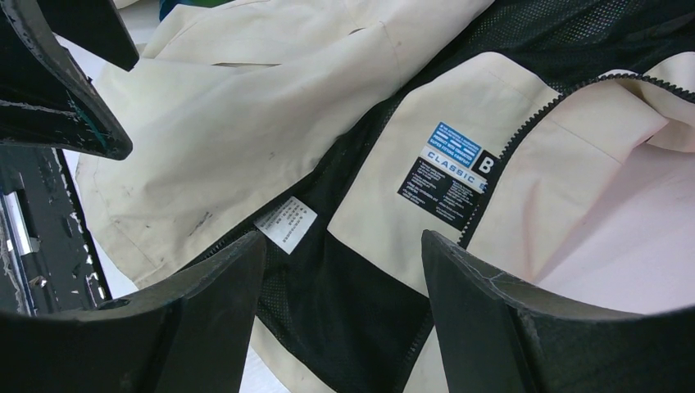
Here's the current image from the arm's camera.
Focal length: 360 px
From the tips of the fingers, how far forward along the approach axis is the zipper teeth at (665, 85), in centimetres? 9.7 cm.
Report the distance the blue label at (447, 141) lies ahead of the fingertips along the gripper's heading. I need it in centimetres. 12.5 cm.
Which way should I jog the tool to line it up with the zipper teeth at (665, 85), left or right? Right.
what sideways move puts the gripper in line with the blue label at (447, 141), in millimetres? 80 mm to the right.
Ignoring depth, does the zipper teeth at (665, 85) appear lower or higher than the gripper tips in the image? Higher.
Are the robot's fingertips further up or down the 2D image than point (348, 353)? Up.
